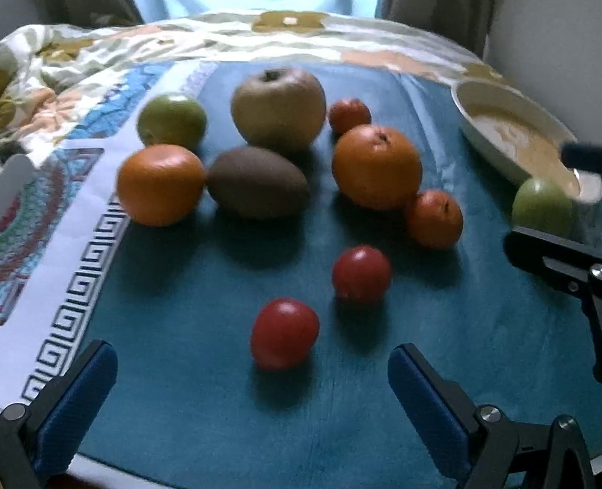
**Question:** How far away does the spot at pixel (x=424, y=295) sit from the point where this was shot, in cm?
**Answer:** 18.1 cm

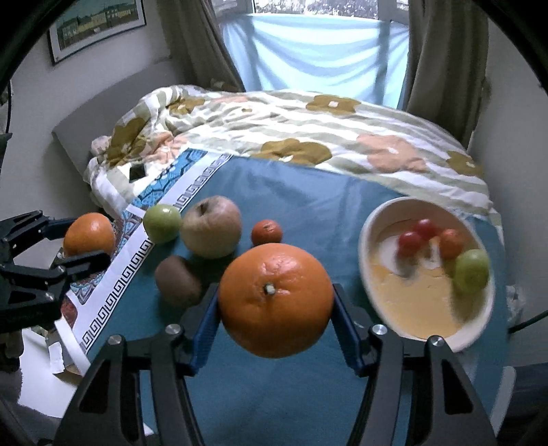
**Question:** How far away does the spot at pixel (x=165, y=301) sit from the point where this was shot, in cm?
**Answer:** 21.9 cm

